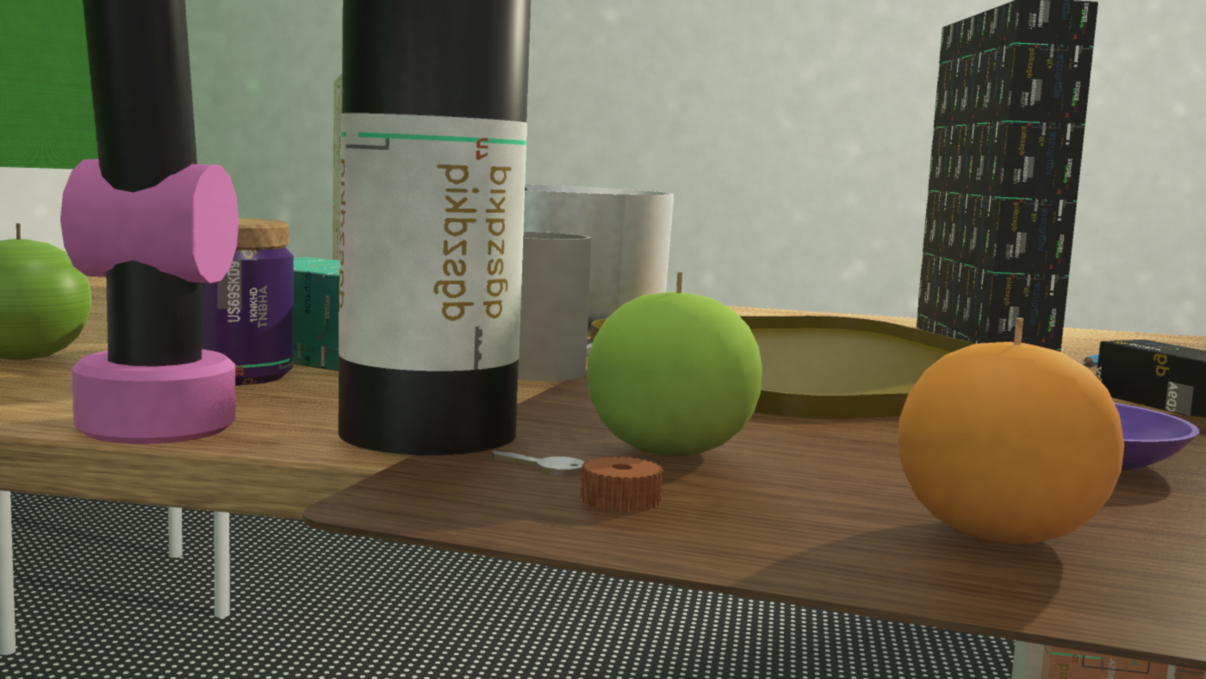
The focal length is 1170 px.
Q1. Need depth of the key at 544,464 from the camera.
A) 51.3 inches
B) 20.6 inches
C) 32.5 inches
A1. B) 20.6 inches

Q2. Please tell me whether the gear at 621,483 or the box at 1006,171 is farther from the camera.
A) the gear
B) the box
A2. B) the box

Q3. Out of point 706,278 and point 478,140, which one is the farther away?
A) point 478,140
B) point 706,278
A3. B) point 706,278

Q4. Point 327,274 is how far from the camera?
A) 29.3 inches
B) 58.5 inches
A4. A) 29.3 inches

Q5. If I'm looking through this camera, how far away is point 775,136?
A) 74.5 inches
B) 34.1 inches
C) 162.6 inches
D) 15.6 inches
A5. C) 162.6 inches

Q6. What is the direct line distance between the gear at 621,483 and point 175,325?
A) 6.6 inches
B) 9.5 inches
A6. B) 9.5 inches

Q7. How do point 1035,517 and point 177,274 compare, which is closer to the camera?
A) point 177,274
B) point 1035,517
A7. B) point 1035,517

